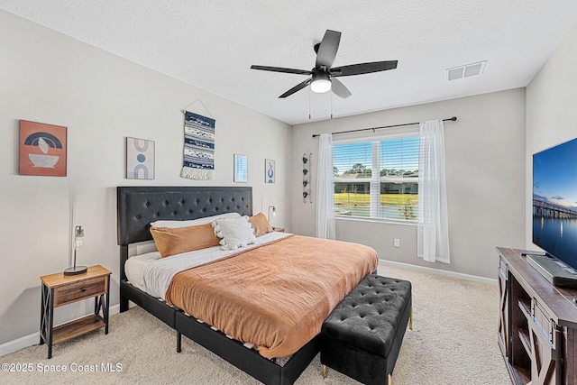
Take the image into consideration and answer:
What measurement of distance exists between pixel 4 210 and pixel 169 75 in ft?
6.91

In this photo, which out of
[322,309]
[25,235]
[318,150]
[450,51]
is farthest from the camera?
[318,150]

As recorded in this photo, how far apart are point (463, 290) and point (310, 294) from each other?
2.66 metres

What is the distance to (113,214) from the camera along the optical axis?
104 inches

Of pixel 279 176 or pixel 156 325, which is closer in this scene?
pixel 156 325

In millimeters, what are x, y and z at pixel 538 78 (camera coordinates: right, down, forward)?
(2887, -1311, 2836)

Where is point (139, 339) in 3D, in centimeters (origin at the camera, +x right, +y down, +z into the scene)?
(-133, 131, 219)

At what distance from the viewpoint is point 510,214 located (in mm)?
3381

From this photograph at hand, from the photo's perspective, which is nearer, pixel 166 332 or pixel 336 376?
pixel 336 376

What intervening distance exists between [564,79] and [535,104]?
84cm

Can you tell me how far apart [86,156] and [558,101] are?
15.1ft

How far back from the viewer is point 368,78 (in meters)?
3.10

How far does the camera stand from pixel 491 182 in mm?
3488

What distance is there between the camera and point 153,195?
114 inches

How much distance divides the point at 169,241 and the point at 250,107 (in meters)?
2.69

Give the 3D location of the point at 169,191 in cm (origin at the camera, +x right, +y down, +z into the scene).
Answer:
(-148, -1, 306)

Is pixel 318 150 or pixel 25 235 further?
pixel 318 150

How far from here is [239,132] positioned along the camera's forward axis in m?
4.14

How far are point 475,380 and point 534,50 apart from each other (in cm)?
301

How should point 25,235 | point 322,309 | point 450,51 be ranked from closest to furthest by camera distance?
point 322,309, point 25,235, point 450,51

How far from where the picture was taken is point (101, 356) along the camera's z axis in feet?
6.43

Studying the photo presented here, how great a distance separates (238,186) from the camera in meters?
4.16

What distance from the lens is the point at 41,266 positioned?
2174 mm
